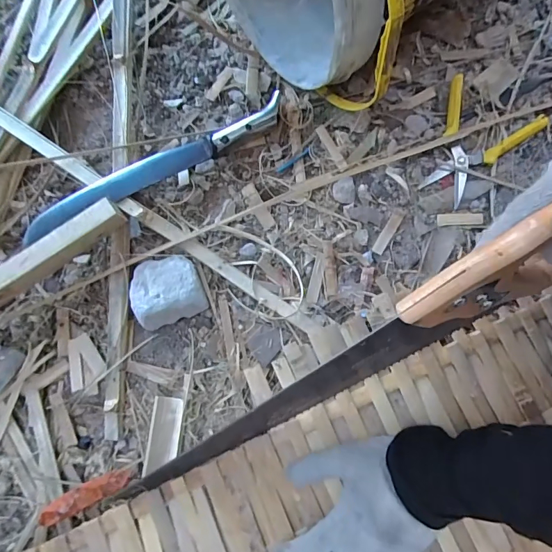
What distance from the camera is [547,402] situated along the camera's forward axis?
1.372ft

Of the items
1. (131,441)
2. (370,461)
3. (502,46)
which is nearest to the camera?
(370,461)

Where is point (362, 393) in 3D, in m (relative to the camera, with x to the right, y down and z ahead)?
(0.091, 0.123, 0.426)

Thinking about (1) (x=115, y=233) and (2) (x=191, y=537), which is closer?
(2) (x=191, y=537)

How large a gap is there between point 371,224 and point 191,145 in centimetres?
27.2

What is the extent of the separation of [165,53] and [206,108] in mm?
116

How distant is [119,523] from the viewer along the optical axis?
413 mm

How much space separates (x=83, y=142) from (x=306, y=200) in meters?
0.35

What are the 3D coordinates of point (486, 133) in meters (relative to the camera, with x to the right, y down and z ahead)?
(0.289, -0.195, 0.553)

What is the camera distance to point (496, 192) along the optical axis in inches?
21.31

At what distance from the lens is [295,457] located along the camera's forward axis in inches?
16.30

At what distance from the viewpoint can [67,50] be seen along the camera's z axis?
604 millimetres

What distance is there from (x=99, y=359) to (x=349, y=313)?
335mm

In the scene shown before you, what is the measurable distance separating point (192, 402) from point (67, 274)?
0.849ft

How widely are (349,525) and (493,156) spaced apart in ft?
1.56

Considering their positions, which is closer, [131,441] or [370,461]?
[370,461]

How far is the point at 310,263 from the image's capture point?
21.10 inches

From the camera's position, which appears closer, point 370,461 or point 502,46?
point 370,461

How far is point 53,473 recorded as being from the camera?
50.5 centimetres

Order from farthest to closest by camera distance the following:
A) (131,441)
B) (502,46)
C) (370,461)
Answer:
(502,46), (131,441), (370,461)

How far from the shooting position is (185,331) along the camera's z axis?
0.55 metres

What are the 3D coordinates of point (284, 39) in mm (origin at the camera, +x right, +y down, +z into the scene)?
(13, -352, 601)

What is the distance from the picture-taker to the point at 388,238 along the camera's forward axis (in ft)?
1.78
